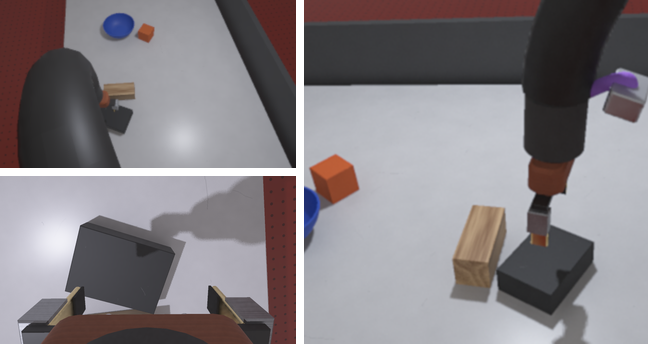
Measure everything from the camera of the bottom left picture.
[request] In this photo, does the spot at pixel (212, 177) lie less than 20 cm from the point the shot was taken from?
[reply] No.
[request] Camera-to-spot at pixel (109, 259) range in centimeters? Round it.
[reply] Estimated at 24 cm.
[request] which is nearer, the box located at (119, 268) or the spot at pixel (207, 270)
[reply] Closer: the box located at (119, 268)
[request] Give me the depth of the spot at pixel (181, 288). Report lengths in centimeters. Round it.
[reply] Estimated at 29 cm.
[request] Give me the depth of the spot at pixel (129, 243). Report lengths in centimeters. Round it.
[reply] 23 cm from the camera.
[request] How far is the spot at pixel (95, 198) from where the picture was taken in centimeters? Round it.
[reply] Close to 26 cm.
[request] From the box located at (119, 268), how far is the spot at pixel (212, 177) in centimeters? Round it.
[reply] That's roughly 15 cm.
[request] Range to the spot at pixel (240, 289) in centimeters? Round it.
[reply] Maybe 30 cm.
